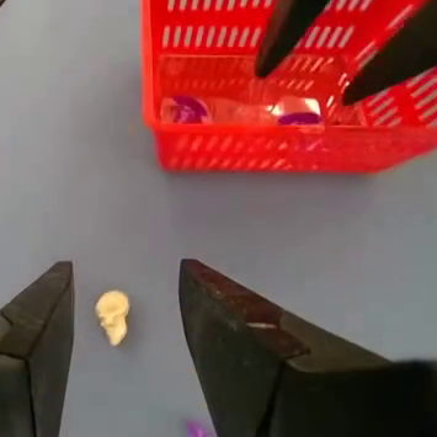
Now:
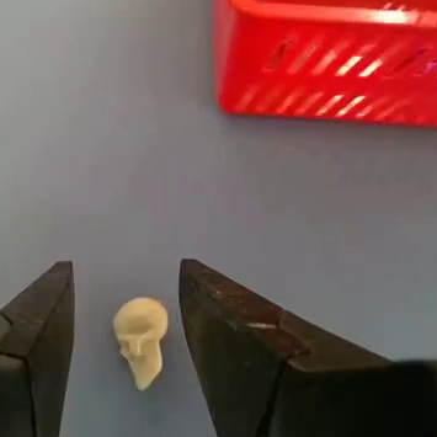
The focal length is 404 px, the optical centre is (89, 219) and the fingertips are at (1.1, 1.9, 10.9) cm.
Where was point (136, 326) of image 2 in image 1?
[110, 308]
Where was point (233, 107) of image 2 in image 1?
[167, 166]
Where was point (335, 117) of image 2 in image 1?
[236, 169]
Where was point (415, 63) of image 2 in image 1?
[276, 145]
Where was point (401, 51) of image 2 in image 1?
[259, 141]
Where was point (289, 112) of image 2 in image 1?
[205, 168]
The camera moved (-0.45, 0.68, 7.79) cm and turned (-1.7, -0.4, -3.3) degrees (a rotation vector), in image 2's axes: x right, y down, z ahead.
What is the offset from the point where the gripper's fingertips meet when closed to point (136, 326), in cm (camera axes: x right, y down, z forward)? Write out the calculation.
Same point in image 1: (110, 308)
Lens distortion: small
Without the rotation = (110, 308) rotated by (1.7, 0.4, 3.3) degrees = (108, 297)
Disparity in y = 297 − 326 = -29 px
Pixels from centre = 297 − 219 = 78 px
Depth = (focal length × move down − pixels from centre × move ahead) / disparity = (404 × 0.68 − 78 × 7.79) / (-29) = (274.72 − 607.62) / (-29) = -332.9 / (-29) = 11.5 cm
Right of the camera = (x − centre x) × depth / focal length = (136 − 89) × 11.5 / 404 = 1.3 cm
Down from the camera = (y − centre y) × depth / focal length = (326 − 219) × 11.5 / 404 = 3.0 cm
Offset = (right, down, depth) − fingertips = (1.3, 3.0, 11.5) − (1.1, 1.9, 10.9) = (0.2, 1.1, 0.6) cm
Between the fingers? maybe
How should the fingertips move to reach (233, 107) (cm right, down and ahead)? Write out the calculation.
Same point in image 1: (167, 166)
Lens distortion: small
Without the rotation = (167, 166) rotated by (1.7, 0.4, 3.3) degrees = (174, 158)
Disparity in x = 174 − 233 = -59 px
Pixels from centre = 174 − 89 = 85 px
Depth = (focal length × move right − pixels from centre × move ahead) / disparity = (404 × (-0.45) − 85 × 7.79) / (-59) = (-181.8 − 662.15) / (-59) = -843.95 / (-59) = 14.3 cm
Right of the camera = (x − centre x) × depth / focal length = (233 − 89) × 14.3 / 404 = 5.1 cm
Down from the camera = (y − centre y) × depth / focal length = (107 − 219) × 14.3 / 404 = -4.0 cm
Offset = (right, down, depth) − fingertips = (5.1, -4.0, 14.3) − (1.1, 1.9, 10.9) = (4.0, -5.9, 3.4) cm
Between the fingers? no
